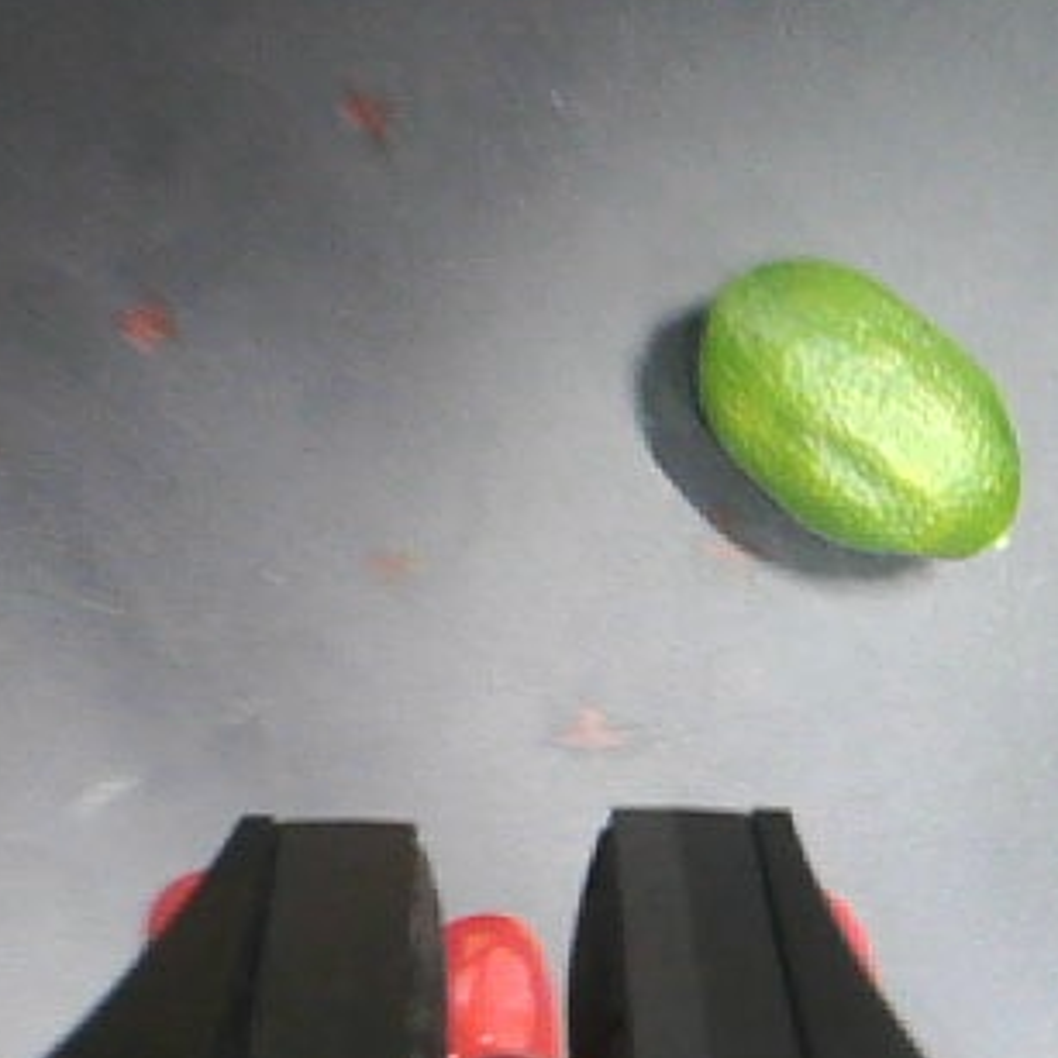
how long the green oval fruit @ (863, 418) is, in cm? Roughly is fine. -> About 8 centimeters
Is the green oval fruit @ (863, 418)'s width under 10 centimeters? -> Yes
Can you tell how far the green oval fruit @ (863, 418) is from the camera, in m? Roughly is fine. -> About 0.37 meters
